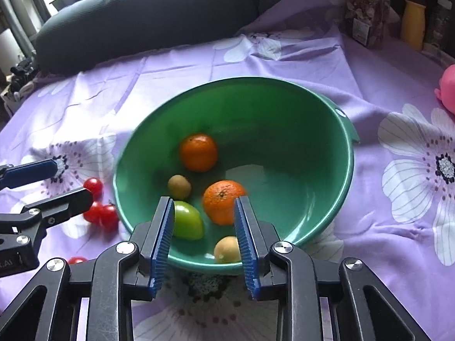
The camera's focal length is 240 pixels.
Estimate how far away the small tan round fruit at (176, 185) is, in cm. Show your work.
Physical size ≈ 2.8 cm
Edges: (169, 178), (188, 197)
Size in pixels = √((188 - 169)² + (197 - 178)²) = 27 px
Distance = focal length · physical size / size in pixels = 240 · 2.8 / 27 = 24.9 cm
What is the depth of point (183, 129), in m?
0.283
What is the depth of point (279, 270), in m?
0.071
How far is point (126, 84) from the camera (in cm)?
47.5
